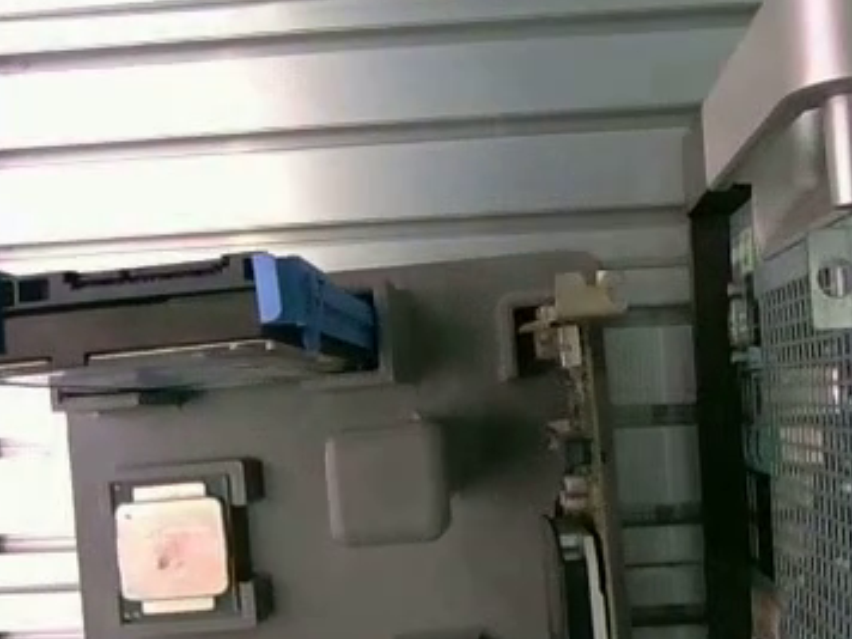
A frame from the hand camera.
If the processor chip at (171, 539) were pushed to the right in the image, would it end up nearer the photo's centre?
yes
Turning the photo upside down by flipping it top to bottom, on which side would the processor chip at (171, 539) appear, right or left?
left
